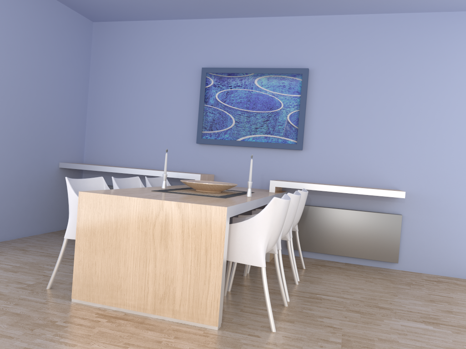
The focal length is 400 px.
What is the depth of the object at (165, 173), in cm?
349.6
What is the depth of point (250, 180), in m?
3.264
